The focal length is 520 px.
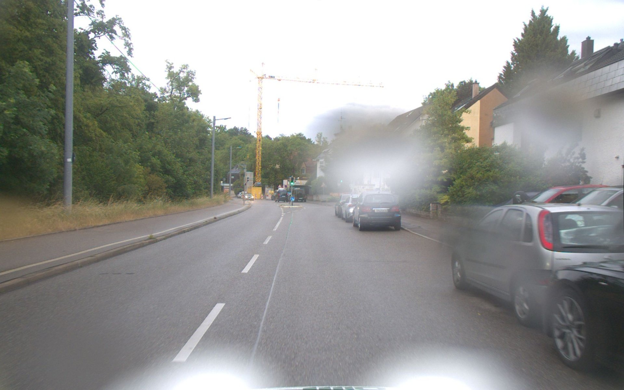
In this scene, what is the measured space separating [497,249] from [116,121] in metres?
39.3

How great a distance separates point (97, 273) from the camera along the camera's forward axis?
404 inches

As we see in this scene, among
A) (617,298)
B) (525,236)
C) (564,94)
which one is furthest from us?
(564,94)

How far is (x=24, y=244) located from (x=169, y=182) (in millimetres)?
23929

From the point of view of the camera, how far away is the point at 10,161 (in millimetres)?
18742

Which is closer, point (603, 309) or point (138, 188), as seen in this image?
point (603, 309)

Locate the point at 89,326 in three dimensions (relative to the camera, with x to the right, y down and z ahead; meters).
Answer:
(-2.67, 1.51, 6.16)

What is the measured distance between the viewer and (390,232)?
2077cm

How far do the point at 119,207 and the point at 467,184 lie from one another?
16.0 meters

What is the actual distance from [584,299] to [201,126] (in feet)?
232

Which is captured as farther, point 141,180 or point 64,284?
point 141,180

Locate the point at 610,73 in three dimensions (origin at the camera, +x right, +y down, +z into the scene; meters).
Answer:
(11.89, -4.57, 21.31)

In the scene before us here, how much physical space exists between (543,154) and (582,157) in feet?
8.28

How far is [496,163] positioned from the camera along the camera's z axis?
23339 mm

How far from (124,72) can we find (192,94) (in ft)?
159

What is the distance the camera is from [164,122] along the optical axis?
59.7 meters

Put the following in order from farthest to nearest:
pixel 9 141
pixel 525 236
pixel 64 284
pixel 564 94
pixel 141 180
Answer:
pixel 141 180, pixel 564 94, pixel 9 141, pixel 64 284, pixel 525 236

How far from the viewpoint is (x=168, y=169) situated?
38.2m

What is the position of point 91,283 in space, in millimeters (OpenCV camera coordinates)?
(-3920, 1516, 9111)

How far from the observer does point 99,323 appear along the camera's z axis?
20.6 ft

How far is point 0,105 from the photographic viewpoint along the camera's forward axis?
17.7 meters

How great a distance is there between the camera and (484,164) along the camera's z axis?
77.6ft

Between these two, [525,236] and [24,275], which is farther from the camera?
[24,275]
